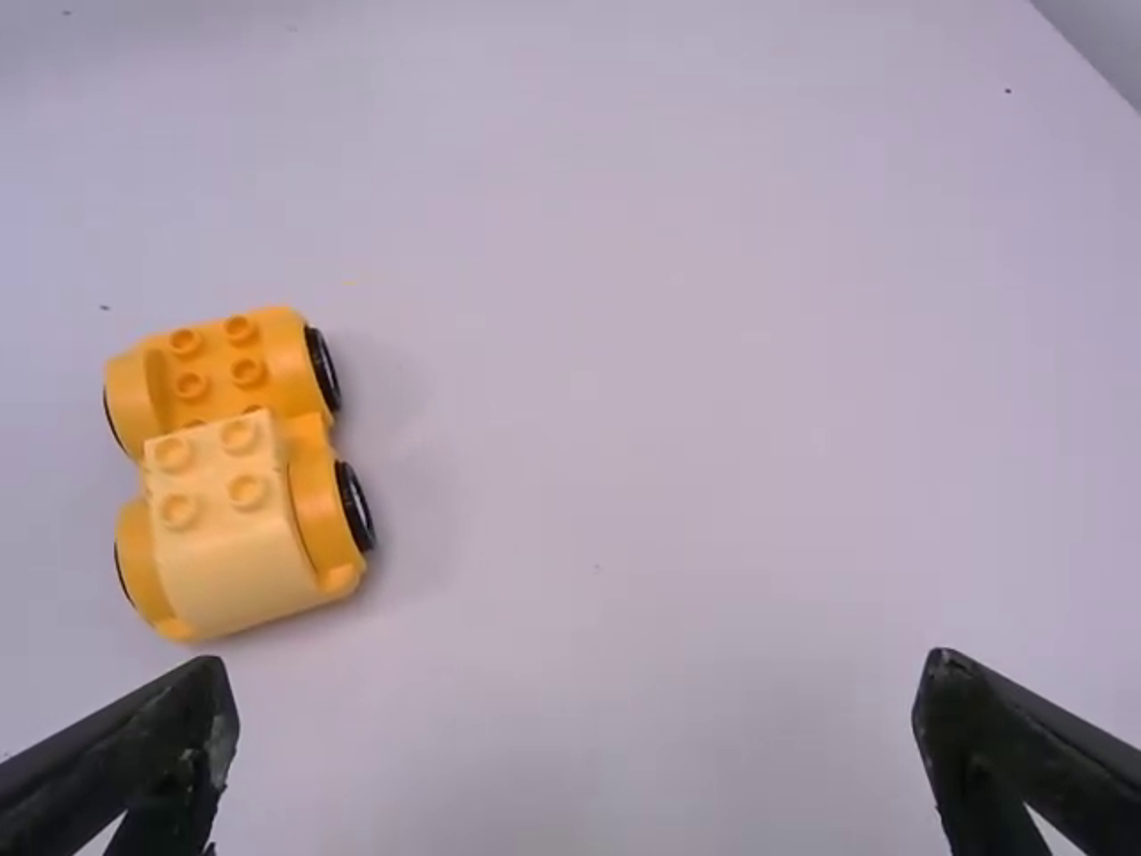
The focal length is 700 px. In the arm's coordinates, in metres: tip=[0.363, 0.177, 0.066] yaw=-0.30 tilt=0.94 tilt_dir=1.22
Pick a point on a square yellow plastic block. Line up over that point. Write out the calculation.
Square yellow plastic block: at (232, 562)
Spot straight below the gripper: (553, 747)
Offset right in the image ≈ -0.080 m
Offset up in the image ≈ 0.038 m
Image right, in the arm's axes = (cos(yaw), sin(yaw)) = (cos(-0.30), sin(-0.30)) = (0.955, -0.296)
Image up, in the arm's axes = (-sin(yaw), cos(yaw)) = (0.296, 0.955)
Move = offset right × image right + offset up × image up = -0.080 × (0.955, -0.296) + 0.038 × (0.296, 0.955) = (-0.065, 0.060) m
New position = tip + move = (0.363, 0.177) + (-0.065, 0.060) = (0.298, 0.237) m
Length of the move = √((-0.065)² + 0.060²) = 0.088 m
Lined up to begin with (within 0.02 m)? 0.088 ≥ 0.02, so no
